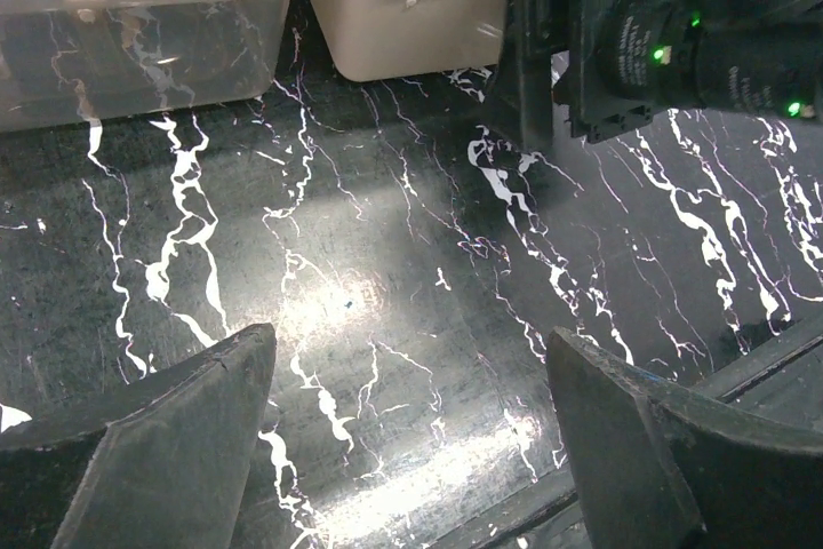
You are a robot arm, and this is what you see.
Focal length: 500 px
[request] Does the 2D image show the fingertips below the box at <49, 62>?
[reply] yes
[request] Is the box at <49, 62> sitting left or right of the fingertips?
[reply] left
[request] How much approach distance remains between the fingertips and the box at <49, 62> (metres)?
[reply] 0.130
